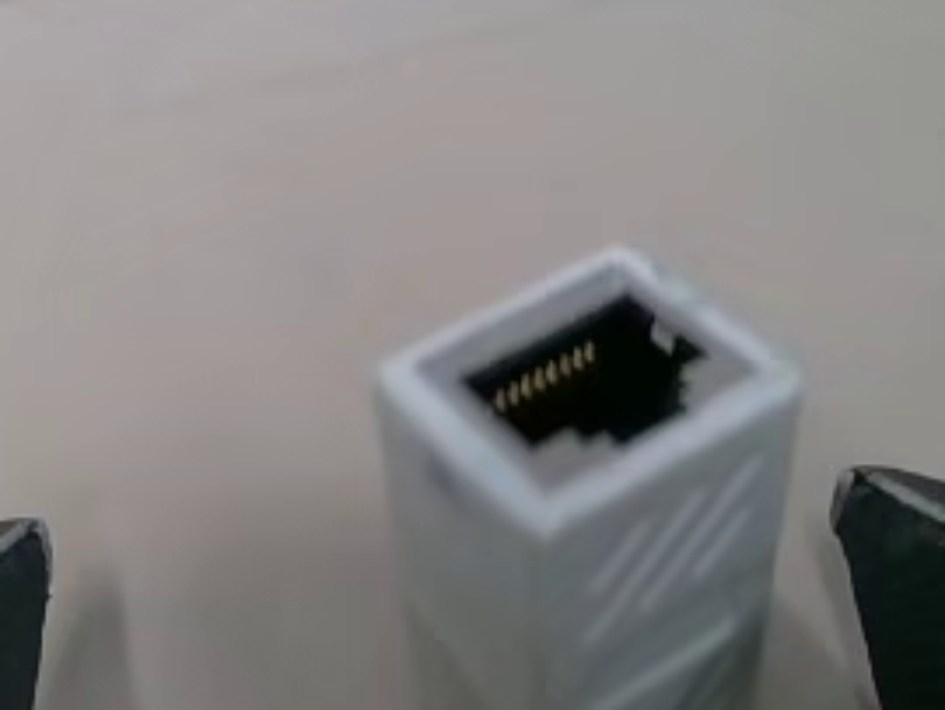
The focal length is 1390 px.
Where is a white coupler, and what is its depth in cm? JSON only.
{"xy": [586, 536], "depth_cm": 7.7}
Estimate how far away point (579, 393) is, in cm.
8.5
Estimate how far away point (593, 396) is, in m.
0.085
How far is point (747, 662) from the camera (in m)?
0.093
